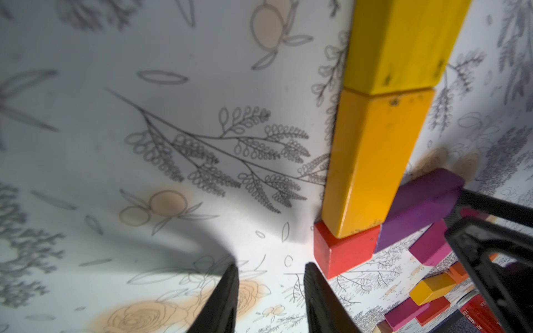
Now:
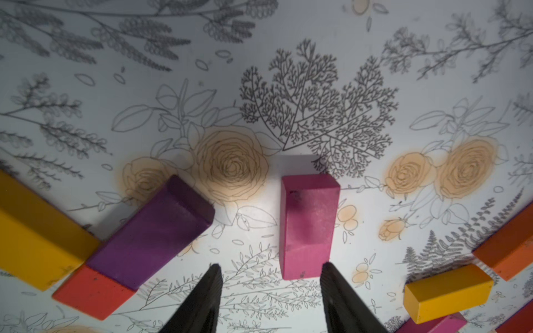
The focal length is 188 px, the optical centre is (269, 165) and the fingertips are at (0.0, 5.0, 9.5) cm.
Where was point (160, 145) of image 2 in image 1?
[457, 146]
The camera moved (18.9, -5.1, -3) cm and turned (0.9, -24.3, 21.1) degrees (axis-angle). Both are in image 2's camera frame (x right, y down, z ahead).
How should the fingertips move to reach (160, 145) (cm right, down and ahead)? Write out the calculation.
Same point in image 1: (457, 146)
Lens distortion: small
With the camera's turn undone = (457, 146) rotated by (-0.9, 24.3, -21.1) degrees = (707, -18)
Parallax in x = 707 - 160 = 547 px
Pixels from centre = 707 - 269 = 438 px
Depth = (focal length * move right - pixels from centre * move ahead) / parallax = (188 * 18.9 - 438 * (-3)) / 547 = (3553.2 - (-1314)) / 547 = 4867.2 / 547 = 8.9 cm
Right of the camera = (x - centre x) * depth / focal length = (160 - 269) * 8.9 / 188 = -5.2 cm
Down from the camera = (y - centre y) * depth / focal length = (145 - 165) * 8.9 / 188 = -0.9 cm
Offset = (right, down, depth) - fingertips = (-5.2, -0.9, 8.9) - (0.0, 5.0, 9.5) = (-5.2, -5.9, -0.6) cm
Is that point where the fingertips would close? no
